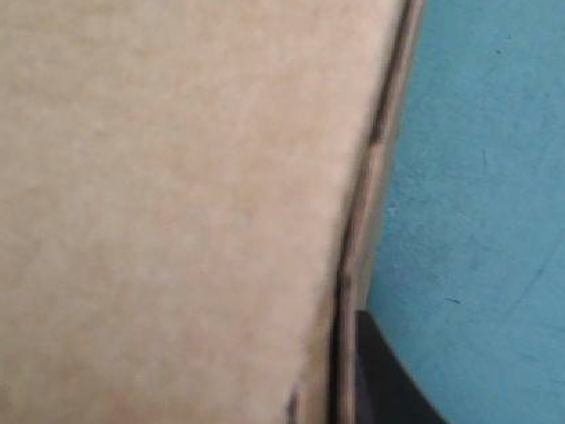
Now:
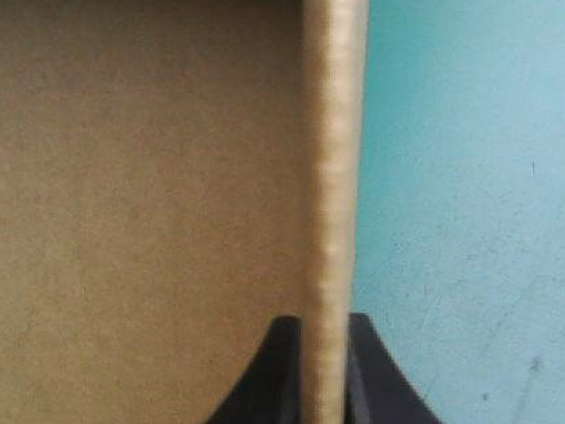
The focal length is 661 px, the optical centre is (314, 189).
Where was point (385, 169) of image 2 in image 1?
out of view
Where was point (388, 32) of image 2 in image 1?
out of view
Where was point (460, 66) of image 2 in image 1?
out of view
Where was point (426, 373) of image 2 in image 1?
[545, 235]
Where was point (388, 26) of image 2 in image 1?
out of view
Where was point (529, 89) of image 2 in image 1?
out of view
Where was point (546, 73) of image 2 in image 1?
out of view
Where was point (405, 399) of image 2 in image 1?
on the gripper
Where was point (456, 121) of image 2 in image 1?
out of view
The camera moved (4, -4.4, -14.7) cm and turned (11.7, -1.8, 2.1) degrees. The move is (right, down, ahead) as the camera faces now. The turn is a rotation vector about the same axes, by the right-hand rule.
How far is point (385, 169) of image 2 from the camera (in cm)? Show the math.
Match in image 1: out of view, so can't triangulate
Estimated depth: about 50.5 cm
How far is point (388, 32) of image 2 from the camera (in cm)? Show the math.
Match in image 1: out of view, so can't triangulate
Estimated depth: about 57.3 cm
